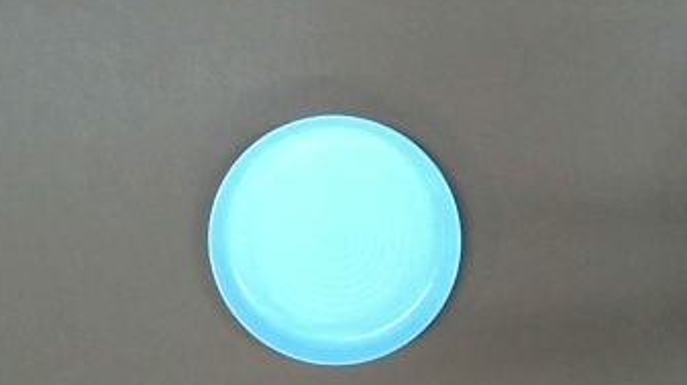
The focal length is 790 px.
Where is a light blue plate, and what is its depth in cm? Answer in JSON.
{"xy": [333, 218], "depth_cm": 59.4}
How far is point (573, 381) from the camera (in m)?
0.620
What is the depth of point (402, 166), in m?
0.584
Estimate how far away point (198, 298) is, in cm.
60.7
